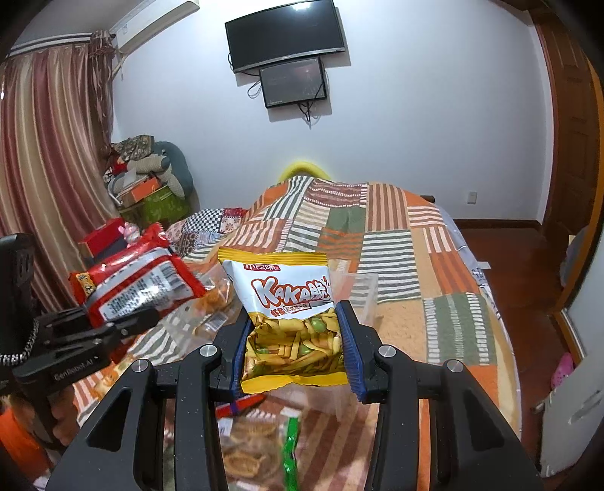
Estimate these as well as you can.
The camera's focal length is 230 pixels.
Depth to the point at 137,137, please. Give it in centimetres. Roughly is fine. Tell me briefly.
Seen from the camera, the point at 137,137 lies at a depth of 149 cm.
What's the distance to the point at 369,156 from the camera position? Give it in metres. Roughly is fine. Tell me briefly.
The point at 369,156 has a depth from the camera of 1.38 m.
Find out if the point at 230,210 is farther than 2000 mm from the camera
no
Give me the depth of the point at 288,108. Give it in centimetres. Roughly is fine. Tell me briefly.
In this image, the depth of the point at 288,108 is roughly 130 cm.
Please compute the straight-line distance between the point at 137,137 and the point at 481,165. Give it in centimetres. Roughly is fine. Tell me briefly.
The straight-line distance between the point at 137,137 and the point at 481,165 is 271 cm.
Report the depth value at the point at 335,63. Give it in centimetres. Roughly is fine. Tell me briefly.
The point at 335,63 sits 107 cm from the camera.
